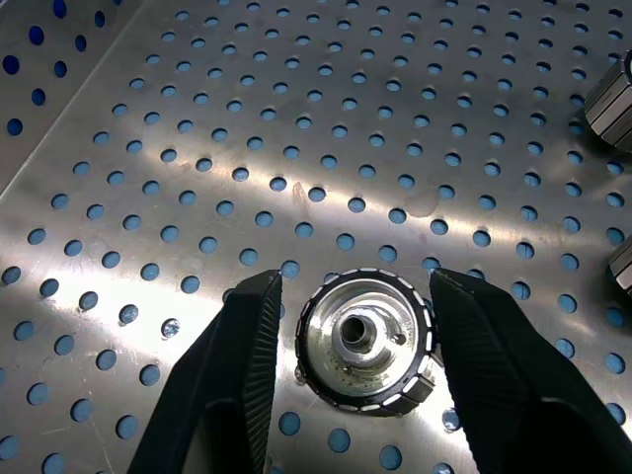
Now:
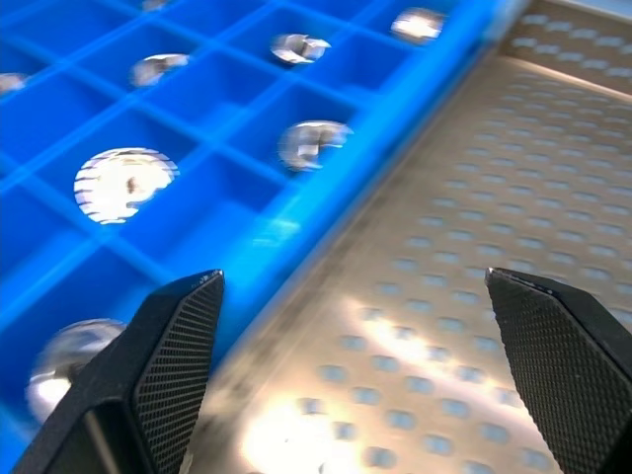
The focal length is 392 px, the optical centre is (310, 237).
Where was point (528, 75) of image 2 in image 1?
out of view
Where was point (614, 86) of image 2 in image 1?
out of view
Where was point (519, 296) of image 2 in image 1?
on the gripper
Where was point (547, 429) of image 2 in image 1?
on the gripper
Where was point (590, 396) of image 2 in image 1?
on the gripper
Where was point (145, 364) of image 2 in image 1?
on the gripper
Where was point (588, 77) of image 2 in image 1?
out of view
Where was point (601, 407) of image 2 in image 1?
on the gripper
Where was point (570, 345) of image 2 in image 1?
on the gripper
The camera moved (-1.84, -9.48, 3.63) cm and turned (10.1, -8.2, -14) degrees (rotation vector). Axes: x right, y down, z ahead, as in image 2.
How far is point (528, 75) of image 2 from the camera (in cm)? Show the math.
Match in image 1: out of view, so can't triangulate
Estimated depth ≈ 28.5 cm
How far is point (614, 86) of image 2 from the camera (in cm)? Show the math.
Match in image 1: out of view, so can't triangulate
Estimated depth ≈ 26.9 cm
